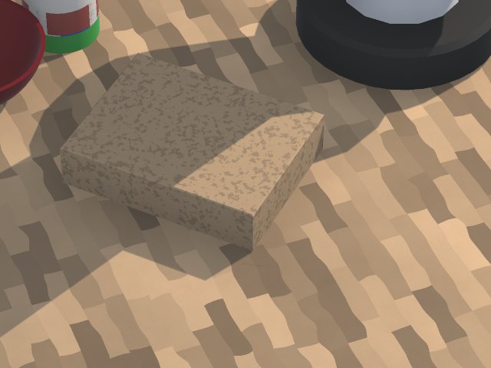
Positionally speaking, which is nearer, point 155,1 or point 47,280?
point 47,280

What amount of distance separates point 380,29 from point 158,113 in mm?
161

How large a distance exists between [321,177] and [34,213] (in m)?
0.18

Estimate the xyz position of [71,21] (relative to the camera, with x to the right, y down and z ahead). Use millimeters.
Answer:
(-114, -106, 1386)

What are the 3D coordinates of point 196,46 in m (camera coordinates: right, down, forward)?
(-0.033, -0.092, 1.409)

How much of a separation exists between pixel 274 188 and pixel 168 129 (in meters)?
0.08

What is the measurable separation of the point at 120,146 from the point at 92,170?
0.90 inches

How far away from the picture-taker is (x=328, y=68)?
1387mm

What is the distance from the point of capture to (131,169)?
1279 millimetres

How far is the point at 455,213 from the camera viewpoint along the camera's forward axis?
51.09 inches

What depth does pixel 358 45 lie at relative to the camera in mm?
1360

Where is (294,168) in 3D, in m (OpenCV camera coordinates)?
(0.030, -0.010, 1.296)

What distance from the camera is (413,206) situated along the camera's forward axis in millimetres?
1302

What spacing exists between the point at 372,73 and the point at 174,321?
238mm

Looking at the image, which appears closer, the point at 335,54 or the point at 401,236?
the point at 401,236

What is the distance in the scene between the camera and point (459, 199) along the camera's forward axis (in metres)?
1.31

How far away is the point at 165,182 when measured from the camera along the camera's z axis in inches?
50.08

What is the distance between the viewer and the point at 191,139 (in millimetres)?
1299

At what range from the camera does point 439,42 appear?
1.36 meters

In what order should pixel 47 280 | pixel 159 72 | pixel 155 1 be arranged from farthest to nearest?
pixel 155 1
pixel 159 72
pixel 47 280

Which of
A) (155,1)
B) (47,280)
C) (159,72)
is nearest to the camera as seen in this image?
(47,280)

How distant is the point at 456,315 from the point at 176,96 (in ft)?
0.76
